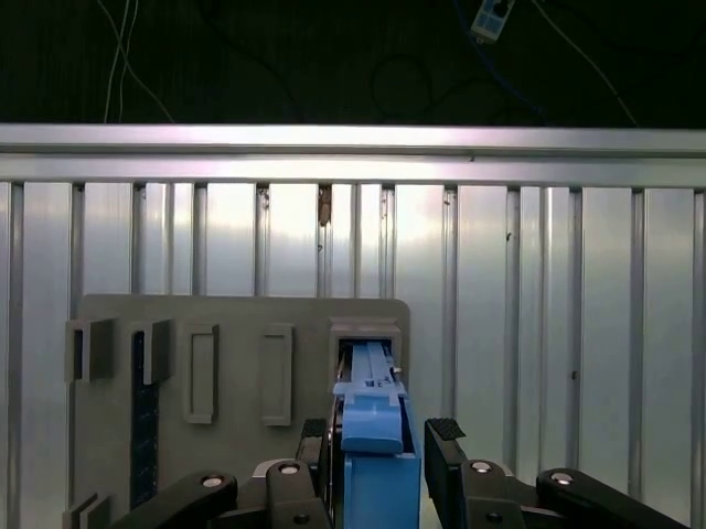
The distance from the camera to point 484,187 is 27.8 centimeters.
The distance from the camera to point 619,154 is 27.6 centimeters.
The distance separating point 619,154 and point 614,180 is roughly 1.7 centimeters.
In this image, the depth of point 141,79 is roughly 111.1 centimeters.
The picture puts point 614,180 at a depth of 27.5 centimeters.
